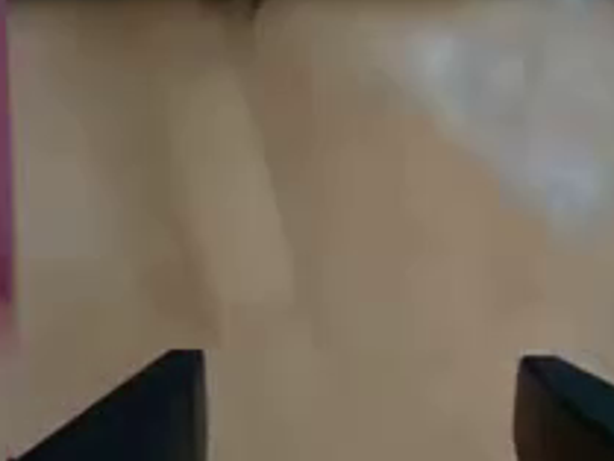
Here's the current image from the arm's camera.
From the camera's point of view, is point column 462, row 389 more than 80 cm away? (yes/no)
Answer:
no
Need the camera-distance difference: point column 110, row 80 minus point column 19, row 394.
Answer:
~12.2 cm
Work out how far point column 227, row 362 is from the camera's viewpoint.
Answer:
~44.1 cm
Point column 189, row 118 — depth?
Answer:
~52.7 cm
